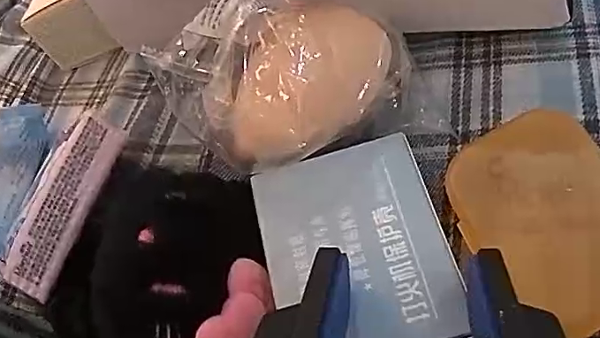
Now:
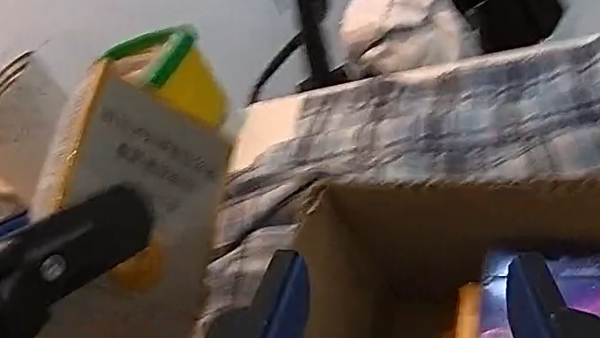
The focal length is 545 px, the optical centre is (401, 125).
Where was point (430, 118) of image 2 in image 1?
out of view
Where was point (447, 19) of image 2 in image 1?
out of view
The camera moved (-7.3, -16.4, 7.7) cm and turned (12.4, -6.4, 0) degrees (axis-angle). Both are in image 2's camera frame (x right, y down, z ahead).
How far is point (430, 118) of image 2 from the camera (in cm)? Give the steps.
Same point in image 1: out of view, so can't triangulate
Depth ≈ 37.1 cm
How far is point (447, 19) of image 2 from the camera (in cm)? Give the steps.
Same point in image 1: out of view, so can't triangulate
Depth ≈ 93.4 cm
